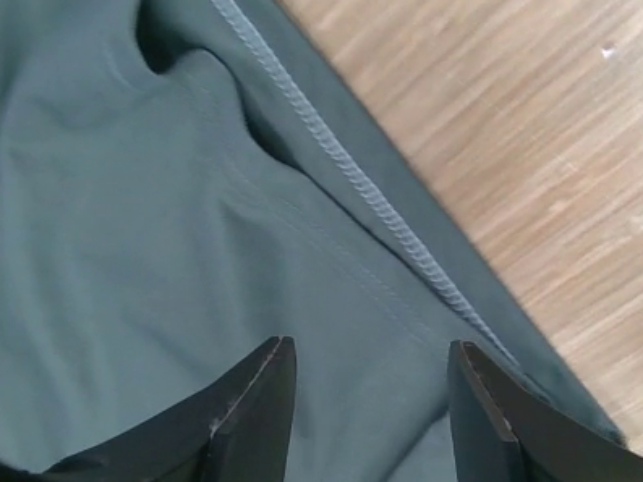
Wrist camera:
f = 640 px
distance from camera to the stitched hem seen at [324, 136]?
0.231 meters.
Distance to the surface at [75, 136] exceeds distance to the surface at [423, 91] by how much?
0.053 meters.
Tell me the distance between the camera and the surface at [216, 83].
0.241 meters.
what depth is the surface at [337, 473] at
0.267 meters.
